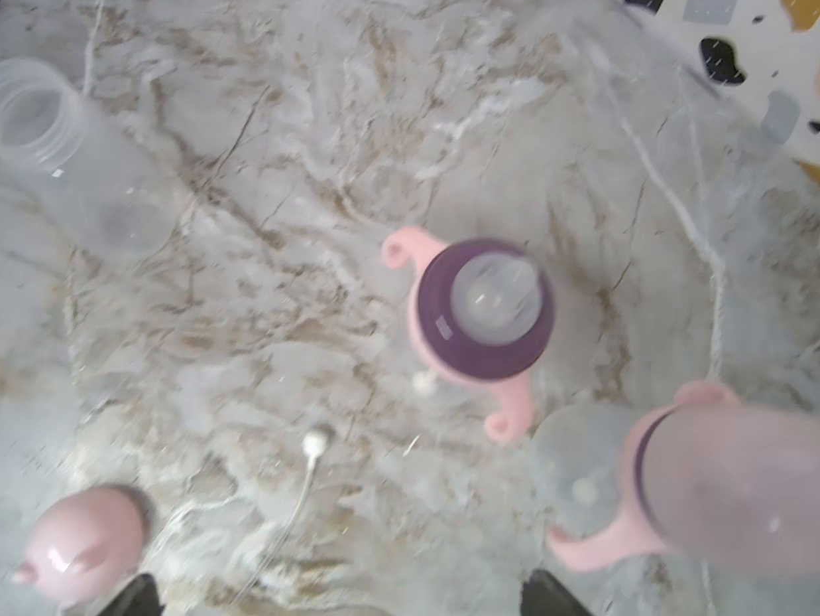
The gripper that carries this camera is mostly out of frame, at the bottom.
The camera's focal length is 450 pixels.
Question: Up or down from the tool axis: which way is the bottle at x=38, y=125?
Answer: Up.

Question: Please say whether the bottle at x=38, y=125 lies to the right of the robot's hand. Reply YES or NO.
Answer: NO.

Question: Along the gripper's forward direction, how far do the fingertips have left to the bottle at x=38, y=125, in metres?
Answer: 0.203 m.

